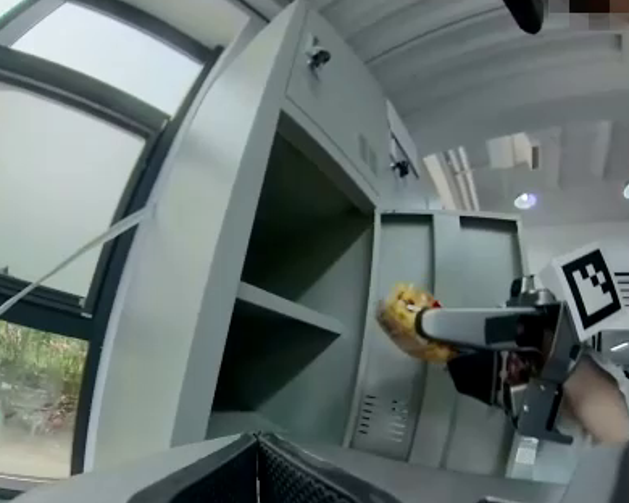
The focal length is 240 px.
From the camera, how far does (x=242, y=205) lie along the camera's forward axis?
218 millimetres

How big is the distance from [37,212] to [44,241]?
0.356 ft

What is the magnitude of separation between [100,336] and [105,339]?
0.75 inches

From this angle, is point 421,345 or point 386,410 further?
point 386,410

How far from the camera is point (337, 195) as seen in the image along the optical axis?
17.44 inches

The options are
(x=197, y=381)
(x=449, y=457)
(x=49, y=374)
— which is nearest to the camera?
(x=197, y=381)

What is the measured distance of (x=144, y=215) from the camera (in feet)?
1.620

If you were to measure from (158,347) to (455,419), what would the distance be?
0.403m

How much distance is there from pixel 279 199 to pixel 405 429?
44.4 cm

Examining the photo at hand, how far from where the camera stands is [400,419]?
30.3cm

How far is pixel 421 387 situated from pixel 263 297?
0.857ft

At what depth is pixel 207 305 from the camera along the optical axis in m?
0.170

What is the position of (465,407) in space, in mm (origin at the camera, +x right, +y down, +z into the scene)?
(231, 204, 295)

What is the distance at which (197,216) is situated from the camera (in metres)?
0.248

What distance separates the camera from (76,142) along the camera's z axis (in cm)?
63.8

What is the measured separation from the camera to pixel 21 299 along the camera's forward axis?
374 mm

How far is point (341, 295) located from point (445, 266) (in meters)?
0.182

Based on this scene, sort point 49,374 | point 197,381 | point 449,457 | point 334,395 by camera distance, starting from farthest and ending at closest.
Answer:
point 49,374
point 334,395
point 449,457
point 197,381

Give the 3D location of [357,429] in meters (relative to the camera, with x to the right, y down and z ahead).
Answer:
(0.079, 0.261, 0.313)

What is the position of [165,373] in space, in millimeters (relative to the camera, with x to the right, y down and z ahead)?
(-125, 101, 162)

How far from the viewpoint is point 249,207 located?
8.82 inches

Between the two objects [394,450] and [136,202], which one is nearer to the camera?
[394,450]
